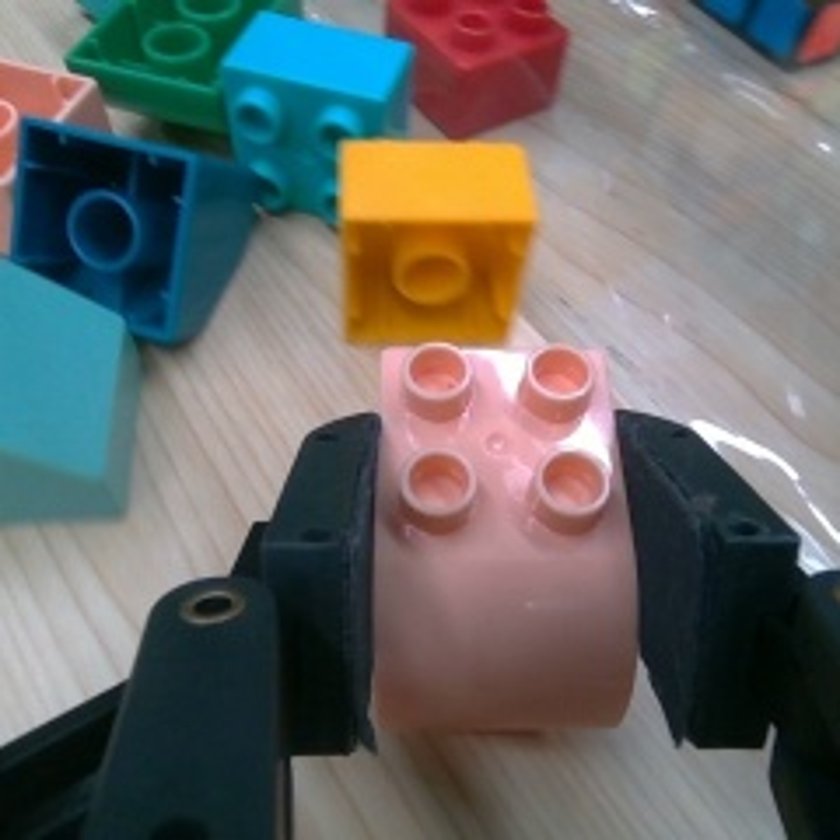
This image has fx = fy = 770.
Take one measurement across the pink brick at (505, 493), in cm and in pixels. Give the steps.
Actual size ≈ 4.4 cm
Edges: (505, 351), (505, 729)
Size in the image = 729 - 351 = 378 px
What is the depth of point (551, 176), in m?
0.174
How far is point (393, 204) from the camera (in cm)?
12.0
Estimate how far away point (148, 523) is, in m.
0.122
